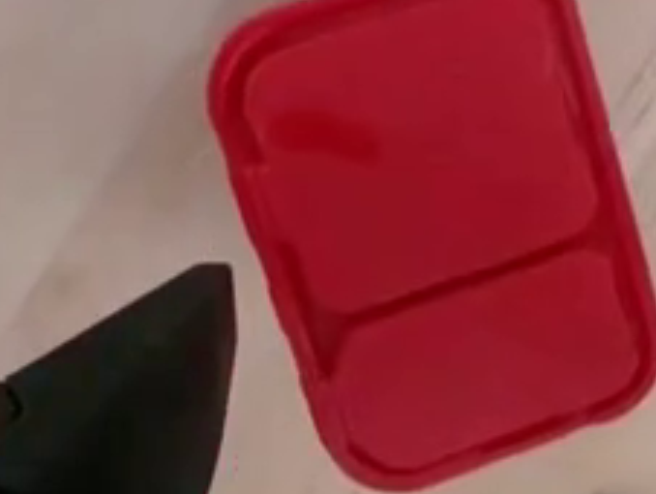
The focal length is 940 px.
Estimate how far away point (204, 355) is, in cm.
9.4
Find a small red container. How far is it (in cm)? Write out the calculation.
Pixel: (436, 213)
Opposite edges: (266, 276), (616, 159)
Apparent size = √((616 - 266)² + (276 - 159)²) = 369 px
True size ≈ 4.7 cm
Distance = focal length · true size / apparent size = 940 · 4.7 / 369 = 12.0 cm
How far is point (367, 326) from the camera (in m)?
0.121
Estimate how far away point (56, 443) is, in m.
0.066
